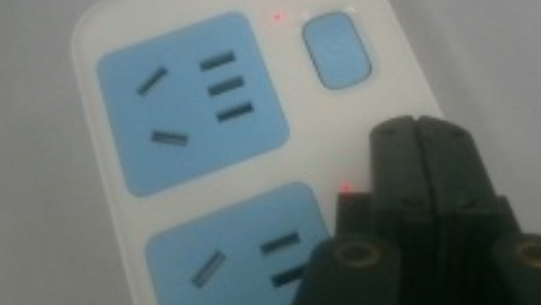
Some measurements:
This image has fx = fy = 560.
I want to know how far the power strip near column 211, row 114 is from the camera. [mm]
Depth: 121 mm.
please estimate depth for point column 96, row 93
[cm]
The camera is 12.7 cm from point column 96, row 93.
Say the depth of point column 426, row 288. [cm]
Approximately 7.7 cm.
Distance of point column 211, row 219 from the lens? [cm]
11.4 cm.
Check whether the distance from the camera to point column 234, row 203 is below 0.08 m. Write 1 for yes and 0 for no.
0
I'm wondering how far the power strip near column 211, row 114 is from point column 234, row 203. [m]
The distance is about 0.020 m.
